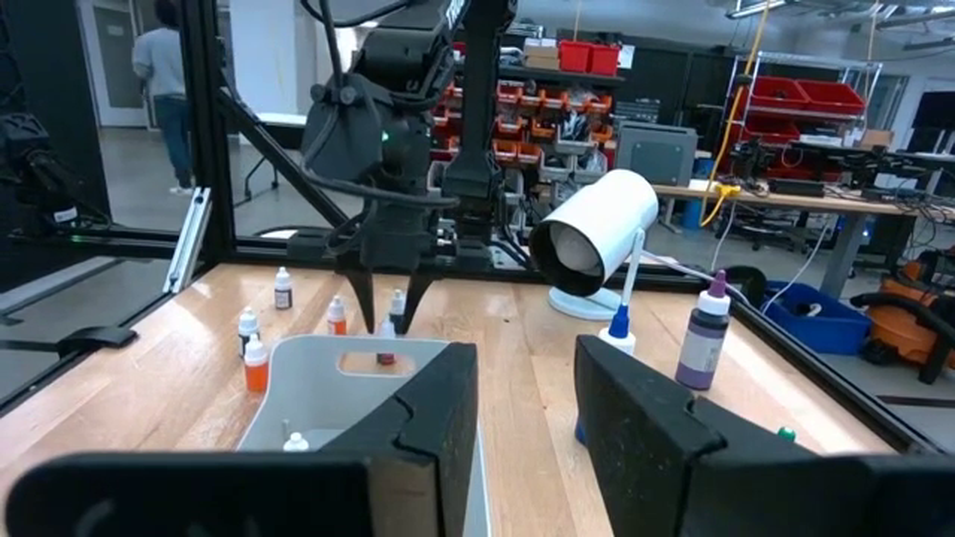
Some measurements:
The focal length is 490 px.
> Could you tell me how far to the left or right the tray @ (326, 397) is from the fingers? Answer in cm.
Looks like 12.8 cm left.
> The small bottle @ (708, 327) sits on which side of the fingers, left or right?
The small bottle @ (708, 327)? right.
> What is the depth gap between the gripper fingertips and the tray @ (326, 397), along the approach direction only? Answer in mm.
Close to 213 mm.
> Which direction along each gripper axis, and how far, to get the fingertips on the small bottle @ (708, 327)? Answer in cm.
It's 20.1 cm right, 15.2 cm down and 30.7 cm forward in the gripper's frame.
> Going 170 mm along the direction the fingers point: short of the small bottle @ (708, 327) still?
yes
